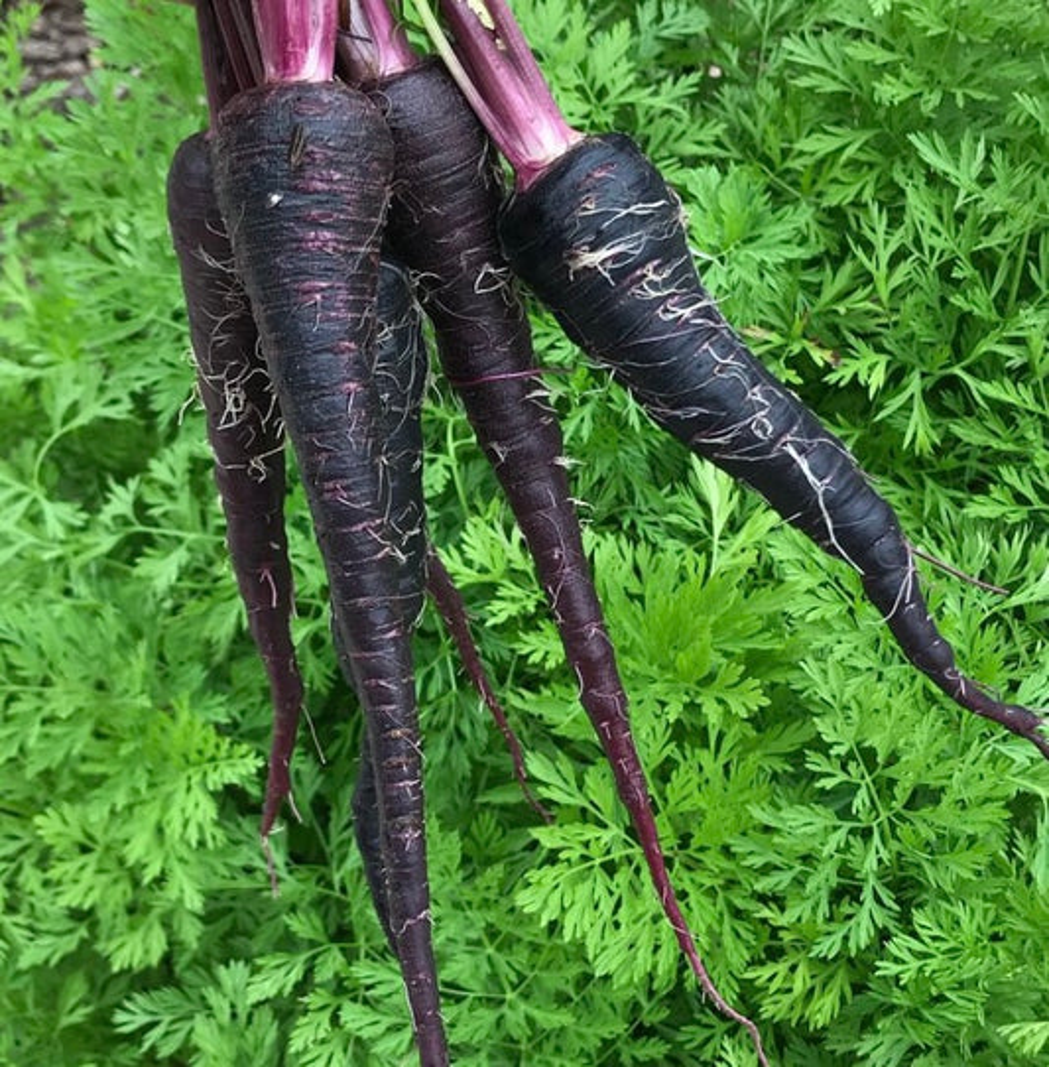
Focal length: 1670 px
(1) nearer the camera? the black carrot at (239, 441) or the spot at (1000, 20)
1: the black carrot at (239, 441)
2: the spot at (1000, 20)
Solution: 1
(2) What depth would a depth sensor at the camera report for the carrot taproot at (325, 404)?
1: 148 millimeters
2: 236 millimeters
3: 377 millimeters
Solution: 3
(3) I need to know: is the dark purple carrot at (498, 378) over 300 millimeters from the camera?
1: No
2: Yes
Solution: 2
